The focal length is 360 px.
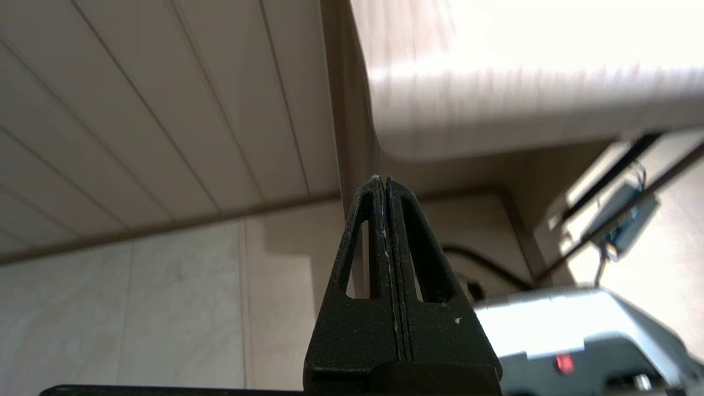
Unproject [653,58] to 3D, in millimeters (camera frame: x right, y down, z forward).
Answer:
(191, -93, 225)

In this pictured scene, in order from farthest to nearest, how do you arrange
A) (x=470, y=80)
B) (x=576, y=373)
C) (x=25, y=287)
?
(x=25, y=287)
(x=576, y=373)
(x=470, y=80)

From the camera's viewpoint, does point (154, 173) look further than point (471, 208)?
No

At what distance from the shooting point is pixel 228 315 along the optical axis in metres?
0.96

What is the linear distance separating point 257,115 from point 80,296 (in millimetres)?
794

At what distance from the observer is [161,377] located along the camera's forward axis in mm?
905

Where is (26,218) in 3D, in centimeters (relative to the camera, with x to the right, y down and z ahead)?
(-84.0, 3.6, 90.1)

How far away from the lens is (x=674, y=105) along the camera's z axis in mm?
252

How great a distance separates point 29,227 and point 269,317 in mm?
683

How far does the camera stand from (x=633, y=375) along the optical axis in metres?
0.60

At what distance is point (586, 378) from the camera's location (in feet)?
1.96

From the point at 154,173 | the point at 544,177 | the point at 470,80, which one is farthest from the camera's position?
the point at 544,177

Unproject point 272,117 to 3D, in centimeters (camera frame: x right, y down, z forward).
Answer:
(-17.1, -18.1, 74.6)

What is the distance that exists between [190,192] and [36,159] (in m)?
0.31

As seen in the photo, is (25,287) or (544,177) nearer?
(544,177)

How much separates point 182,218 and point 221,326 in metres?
0.33

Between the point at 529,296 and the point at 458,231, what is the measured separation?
400 mm

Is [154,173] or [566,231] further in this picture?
[566,231]

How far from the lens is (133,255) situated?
1.06m

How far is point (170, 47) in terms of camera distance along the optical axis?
0.57 metres

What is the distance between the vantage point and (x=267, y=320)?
3.117 ft

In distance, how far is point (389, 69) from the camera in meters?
0.22

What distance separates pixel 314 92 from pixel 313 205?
0.44 metres
